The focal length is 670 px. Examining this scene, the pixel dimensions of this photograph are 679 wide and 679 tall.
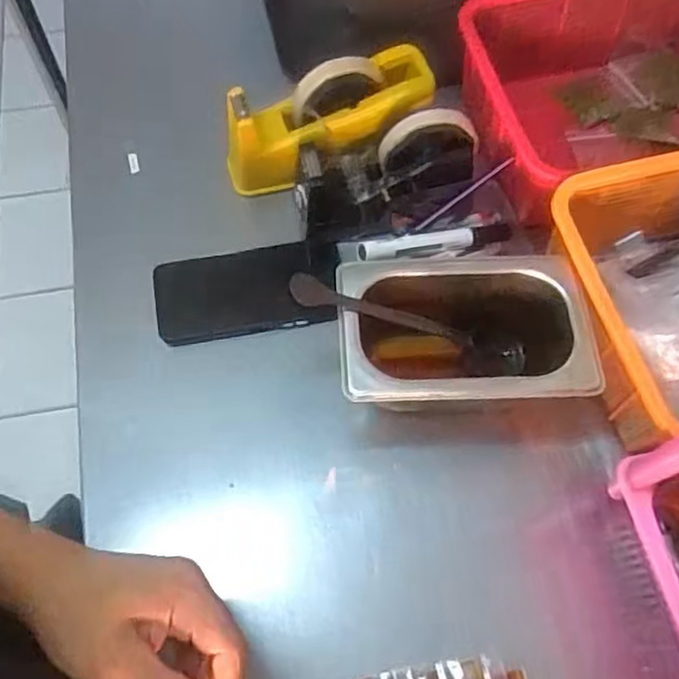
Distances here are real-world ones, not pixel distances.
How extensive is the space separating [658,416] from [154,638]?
345 millimetres

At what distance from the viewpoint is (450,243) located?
1.832ft

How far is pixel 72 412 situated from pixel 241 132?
41.41 inches

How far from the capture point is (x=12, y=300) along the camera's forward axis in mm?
1542

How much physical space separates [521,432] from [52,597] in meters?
0.392

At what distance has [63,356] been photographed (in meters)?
1.500

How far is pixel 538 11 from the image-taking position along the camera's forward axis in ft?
2.123

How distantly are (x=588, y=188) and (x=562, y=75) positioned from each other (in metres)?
0.242

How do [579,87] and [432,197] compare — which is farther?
[579,87]

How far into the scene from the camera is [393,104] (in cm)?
59.0

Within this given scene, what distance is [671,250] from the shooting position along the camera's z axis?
0.569 m

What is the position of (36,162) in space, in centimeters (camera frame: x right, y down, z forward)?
(-77.2, -45.2, 163.8)

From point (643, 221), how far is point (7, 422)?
1311 millimetres

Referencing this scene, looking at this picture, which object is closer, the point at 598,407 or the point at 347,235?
the point at 598,407

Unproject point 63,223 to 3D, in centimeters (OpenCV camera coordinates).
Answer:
(-66.9, -28.3, 157.0)

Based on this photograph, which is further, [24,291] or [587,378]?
[24,291]

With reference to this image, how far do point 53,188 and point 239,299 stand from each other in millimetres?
1117

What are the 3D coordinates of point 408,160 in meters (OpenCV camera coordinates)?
(0.058, -0.153, 0.569)

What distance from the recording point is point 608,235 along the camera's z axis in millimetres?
597

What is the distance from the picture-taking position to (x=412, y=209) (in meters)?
0.579

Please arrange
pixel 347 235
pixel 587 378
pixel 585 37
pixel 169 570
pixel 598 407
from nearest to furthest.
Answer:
pixel 169 570, pixel 587 378, pixel 598 407, pixel 347 235, pixel 585 37

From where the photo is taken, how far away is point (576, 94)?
726mm

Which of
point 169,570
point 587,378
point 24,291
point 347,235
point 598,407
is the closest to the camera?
point 169,570
